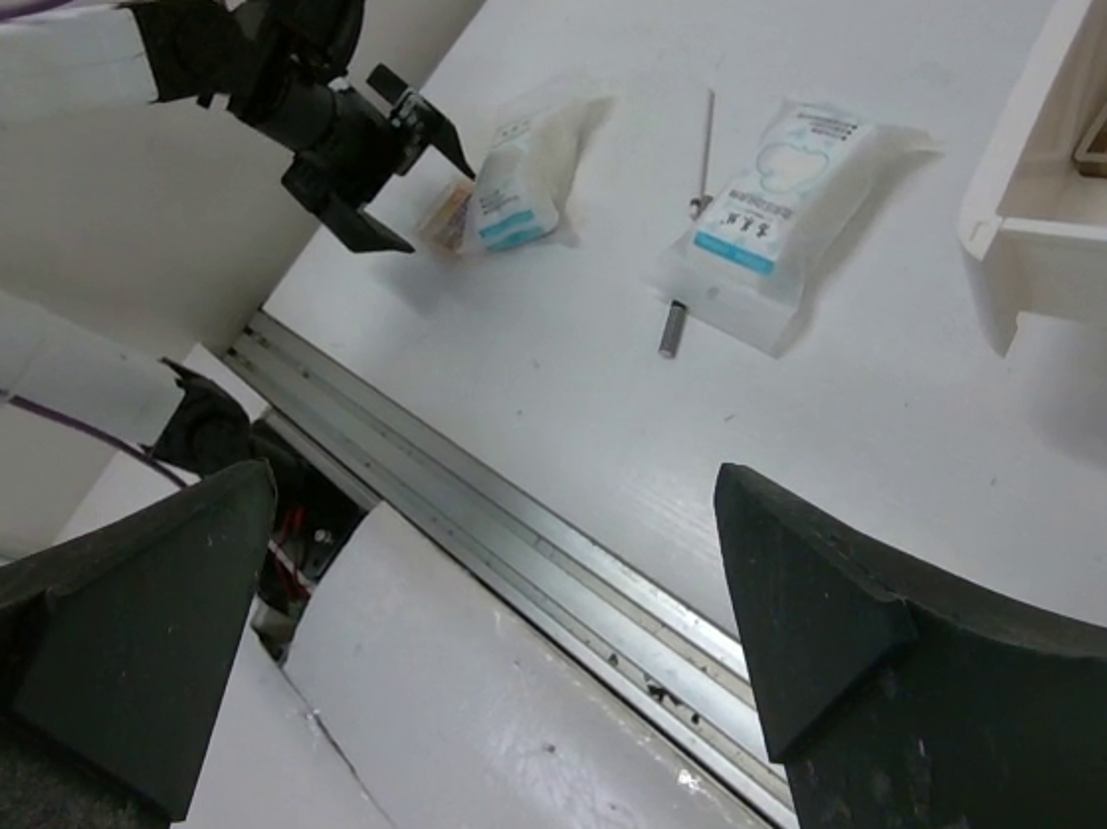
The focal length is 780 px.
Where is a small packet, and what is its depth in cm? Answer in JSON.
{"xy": [737, 268], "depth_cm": 49.2}
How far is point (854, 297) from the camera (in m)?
0.47
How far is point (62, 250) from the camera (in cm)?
74.7
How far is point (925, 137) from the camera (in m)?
0.49
